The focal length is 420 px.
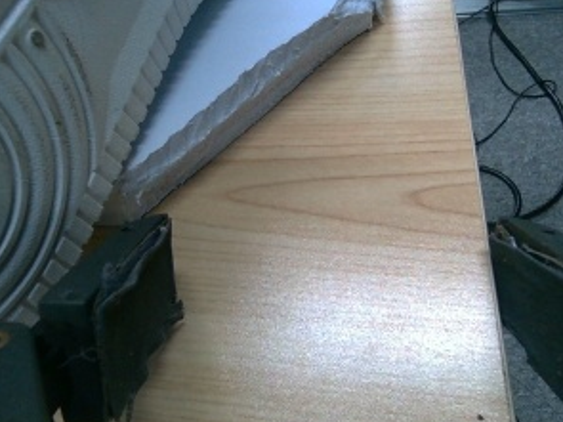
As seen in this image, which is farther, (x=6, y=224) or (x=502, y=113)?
(x=502, y=113)

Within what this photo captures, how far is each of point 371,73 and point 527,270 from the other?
8.9 centimetres

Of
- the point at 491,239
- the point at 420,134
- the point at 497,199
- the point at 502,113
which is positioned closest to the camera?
the point at 491,239

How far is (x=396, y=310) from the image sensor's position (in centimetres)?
9.4

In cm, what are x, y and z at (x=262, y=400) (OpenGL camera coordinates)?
(-0.4, -4.1, -8.9)

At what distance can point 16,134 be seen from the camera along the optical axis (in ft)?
0.24

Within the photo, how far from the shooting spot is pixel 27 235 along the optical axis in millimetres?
81

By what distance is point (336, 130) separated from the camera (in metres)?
0.13

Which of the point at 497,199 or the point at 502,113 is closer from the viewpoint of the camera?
the point at 497,199

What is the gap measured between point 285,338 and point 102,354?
4.4 centimetres

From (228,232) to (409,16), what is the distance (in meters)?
0.11

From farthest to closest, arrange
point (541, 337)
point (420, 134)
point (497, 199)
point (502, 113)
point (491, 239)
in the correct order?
point (502, 113) > point (497, 199) > point (420, 134) > point (491, 239) > point (541, 337)

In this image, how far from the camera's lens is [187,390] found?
9.3cm

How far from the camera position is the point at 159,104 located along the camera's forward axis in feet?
0.39

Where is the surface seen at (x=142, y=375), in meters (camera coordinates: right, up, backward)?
(-0.025, -0.029, -0.074)

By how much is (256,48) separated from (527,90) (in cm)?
104.5

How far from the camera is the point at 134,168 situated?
4.30 inches

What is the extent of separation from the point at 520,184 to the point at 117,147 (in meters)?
0.89

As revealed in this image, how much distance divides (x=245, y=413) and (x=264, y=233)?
4.4 centimetres

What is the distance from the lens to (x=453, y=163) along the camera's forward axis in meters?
0.11

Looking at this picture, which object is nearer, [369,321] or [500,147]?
[369,321]

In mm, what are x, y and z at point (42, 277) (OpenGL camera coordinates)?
(-50, -14, -89)

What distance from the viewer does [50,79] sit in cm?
7.8
